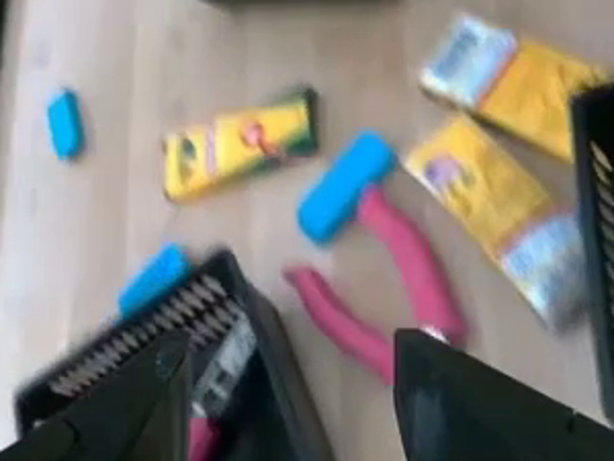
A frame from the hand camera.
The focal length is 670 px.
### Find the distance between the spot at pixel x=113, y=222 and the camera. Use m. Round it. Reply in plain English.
Maybe 0.42 metres.

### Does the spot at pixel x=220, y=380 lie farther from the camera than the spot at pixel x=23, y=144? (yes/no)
no

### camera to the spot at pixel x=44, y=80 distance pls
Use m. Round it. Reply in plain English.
0.50 metres, roughly.

